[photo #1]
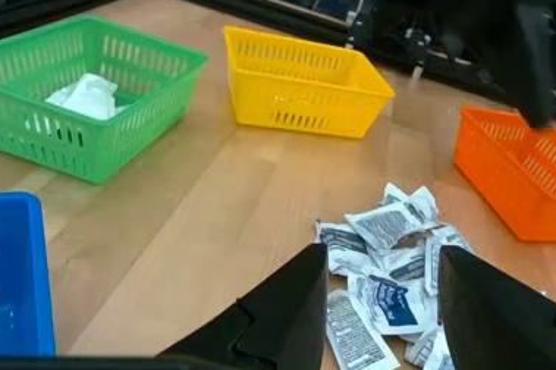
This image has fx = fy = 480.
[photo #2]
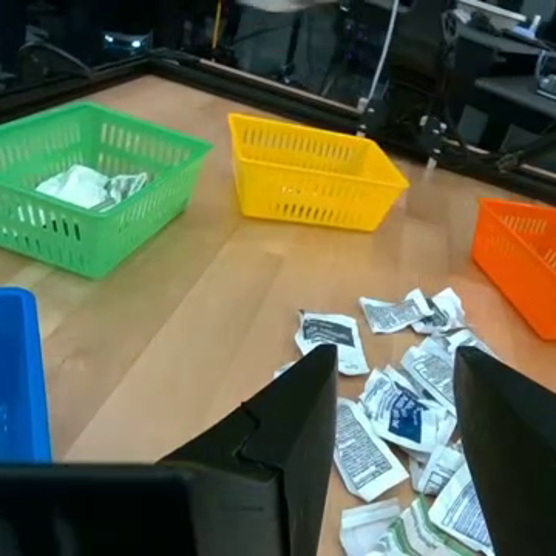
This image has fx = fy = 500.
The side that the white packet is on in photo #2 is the right.
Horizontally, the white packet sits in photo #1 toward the right.
